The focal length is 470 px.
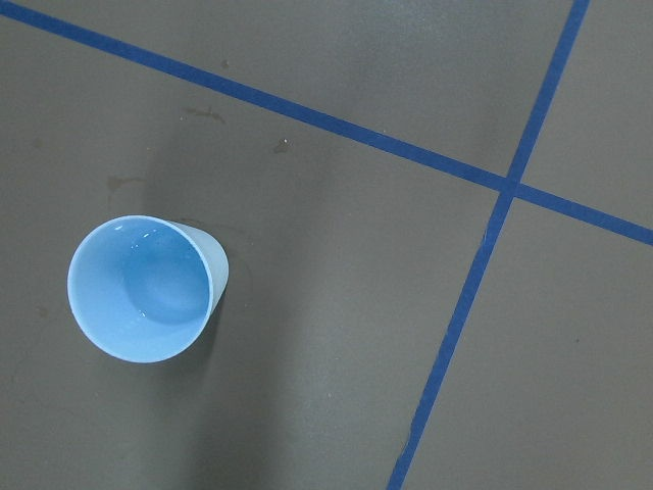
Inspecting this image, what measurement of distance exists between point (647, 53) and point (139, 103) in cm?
33.9

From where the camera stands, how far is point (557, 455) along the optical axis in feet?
1.097

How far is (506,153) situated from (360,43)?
122mm

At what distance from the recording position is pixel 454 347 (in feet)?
1.076

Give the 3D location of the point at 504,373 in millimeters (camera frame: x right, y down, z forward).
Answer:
(124, 91, 329)

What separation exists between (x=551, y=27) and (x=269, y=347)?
286 millimetres

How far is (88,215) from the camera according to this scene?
1.060 feet

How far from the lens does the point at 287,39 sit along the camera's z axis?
311 millimetres

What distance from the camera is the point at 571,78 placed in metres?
0.311

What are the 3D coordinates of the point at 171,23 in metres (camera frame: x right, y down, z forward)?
(-0.102, -0.145, 0.311)

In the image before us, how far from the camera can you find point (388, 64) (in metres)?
0.311

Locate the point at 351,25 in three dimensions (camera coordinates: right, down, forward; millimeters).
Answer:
(16, -144, 310)

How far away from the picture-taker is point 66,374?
0.333m

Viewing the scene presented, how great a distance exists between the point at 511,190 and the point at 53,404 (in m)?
0.354

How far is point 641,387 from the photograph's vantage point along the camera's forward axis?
1.080 feet

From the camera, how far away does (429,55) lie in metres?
0.311

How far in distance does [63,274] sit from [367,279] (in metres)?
0.211

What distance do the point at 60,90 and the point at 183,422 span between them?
0.243 metres
